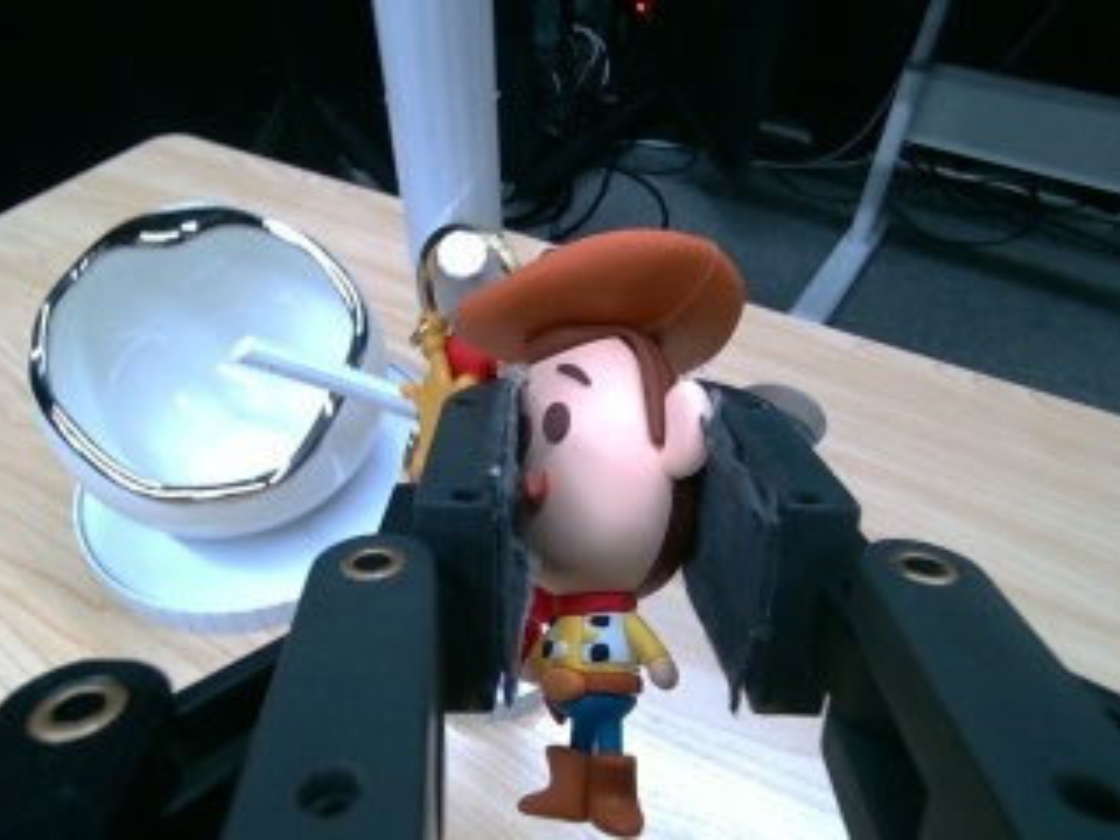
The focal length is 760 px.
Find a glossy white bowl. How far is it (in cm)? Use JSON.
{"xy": [211, 446], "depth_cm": 34.4}
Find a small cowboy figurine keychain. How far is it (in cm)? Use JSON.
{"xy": [614, 313], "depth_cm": 9.8}
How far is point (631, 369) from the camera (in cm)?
9.7
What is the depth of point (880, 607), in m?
0.066
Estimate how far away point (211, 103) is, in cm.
131.8
